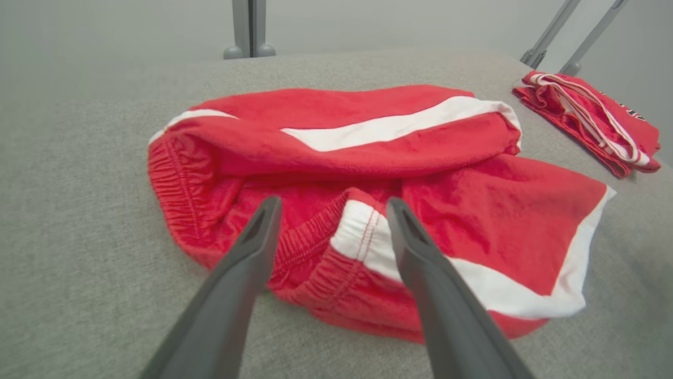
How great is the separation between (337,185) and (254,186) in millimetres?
51

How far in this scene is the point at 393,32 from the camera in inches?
27.41

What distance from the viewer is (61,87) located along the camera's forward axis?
0.790 feet

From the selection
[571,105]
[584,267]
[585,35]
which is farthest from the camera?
[585,35]

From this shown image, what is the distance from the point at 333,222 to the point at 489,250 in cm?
10.9

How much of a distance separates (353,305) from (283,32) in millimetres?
613

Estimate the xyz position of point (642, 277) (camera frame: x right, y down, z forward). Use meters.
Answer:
(0.256, 0.074, 0.215)

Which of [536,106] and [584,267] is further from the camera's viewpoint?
[536,106]

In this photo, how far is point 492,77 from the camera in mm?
383

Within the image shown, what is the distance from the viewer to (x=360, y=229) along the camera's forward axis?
114mm

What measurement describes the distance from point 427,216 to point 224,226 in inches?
4.95

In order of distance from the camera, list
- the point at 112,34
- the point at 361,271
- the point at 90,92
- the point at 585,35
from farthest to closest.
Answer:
the point at 585,35 > the point at 112,34 > the point at 90,92 > the point at 361,271

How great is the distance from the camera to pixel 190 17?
0.492 m

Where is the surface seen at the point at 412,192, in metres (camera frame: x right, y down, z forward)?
(0.051, 0.002, 0.188)

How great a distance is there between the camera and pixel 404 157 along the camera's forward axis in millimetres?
177

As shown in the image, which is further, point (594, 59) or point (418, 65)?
point (594, 59)

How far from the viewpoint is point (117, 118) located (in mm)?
217

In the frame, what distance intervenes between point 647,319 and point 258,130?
310 millimetres

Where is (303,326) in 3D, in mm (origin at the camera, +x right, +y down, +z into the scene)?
(-17, 71, 145)

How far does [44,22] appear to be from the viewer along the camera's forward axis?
0.406 metres

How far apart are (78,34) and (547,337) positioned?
70.4 centimetres

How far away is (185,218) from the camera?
146mm
